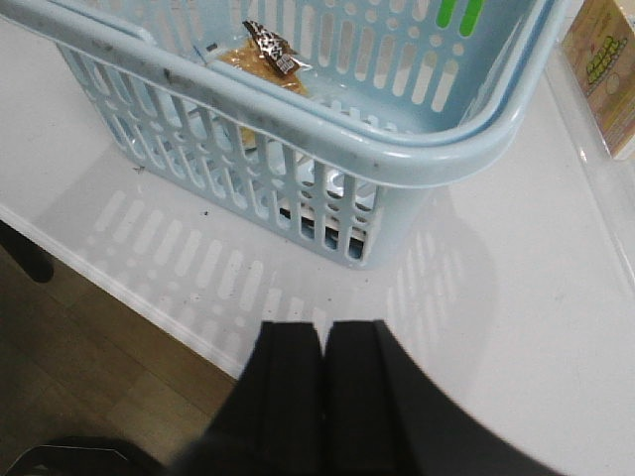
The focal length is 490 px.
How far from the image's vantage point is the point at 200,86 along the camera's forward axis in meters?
0.227

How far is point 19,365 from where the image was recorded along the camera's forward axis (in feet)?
3.711

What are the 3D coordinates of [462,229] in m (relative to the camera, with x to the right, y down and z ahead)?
(0.124, 0.003, 0.410)

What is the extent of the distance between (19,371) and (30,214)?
36.03 inches

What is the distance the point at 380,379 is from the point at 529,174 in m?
0.401

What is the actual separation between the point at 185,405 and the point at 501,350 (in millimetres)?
908

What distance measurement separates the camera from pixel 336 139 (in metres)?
0.212

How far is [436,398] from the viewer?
0.082 m

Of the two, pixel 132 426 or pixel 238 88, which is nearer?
pixel 238 88

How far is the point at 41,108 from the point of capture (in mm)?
457

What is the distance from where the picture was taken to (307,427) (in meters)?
0.078

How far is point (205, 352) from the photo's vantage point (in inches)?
13.80

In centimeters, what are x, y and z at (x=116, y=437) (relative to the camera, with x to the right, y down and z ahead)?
(-42.6, 45.5, 106.1)

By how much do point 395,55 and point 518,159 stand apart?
14.9 cm

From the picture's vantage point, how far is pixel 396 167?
21.0 centimetres

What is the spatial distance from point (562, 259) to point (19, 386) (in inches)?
45.93

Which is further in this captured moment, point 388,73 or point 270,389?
point 388,73

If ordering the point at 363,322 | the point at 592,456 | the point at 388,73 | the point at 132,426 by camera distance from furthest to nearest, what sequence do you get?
the point at 132,426 > the point at 388,73 > the point at 592,456 > the point at 363,322

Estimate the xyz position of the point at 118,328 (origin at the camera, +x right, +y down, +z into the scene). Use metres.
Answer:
(-0.471, 0.246, 1.182)

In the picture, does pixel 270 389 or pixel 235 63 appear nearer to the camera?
pixel 270 389

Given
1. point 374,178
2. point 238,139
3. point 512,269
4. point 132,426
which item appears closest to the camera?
point 374,178

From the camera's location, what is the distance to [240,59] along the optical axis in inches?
16.34

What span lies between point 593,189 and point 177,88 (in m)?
0.373
